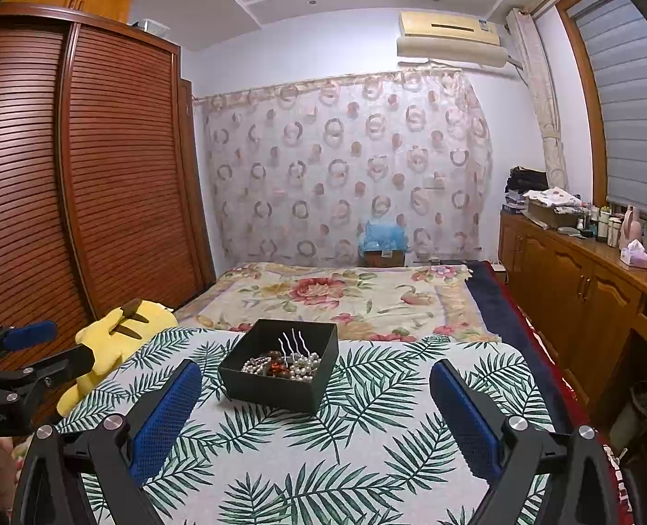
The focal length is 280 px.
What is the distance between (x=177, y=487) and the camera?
197 millimetres

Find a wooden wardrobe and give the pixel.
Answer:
(65, 168)

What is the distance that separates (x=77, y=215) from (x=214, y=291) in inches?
30.40

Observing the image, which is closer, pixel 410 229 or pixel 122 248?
pixel 122 248

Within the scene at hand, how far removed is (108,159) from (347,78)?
5.839ft

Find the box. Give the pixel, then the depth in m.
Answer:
(281, 390), 0.304 m

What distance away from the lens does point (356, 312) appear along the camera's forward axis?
3.677 ft

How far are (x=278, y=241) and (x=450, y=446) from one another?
7.251 feet

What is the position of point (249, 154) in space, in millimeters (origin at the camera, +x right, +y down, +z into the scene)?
(-595, -898, 2154)

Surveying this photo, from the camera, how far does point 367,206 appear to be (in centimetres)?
216.6

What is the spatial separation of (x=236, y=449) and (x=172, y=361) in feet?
0.776

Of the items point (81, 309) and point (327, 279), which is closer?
point (81, 309)

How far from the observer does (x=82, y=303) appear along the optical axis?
2.403ft

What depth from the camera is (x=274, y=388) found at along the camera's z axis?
0.304m

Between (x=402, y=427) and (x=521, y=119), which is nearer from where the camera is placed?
(x=402, y=427)

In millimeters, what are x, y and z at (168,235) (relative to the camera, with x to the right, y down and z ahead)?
(-742, -142, 1214)

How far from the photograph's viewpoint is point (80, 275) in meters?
0.708

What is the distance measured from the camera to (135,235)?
39.07 inches

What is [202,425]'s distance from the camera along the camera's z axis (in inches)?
11.44
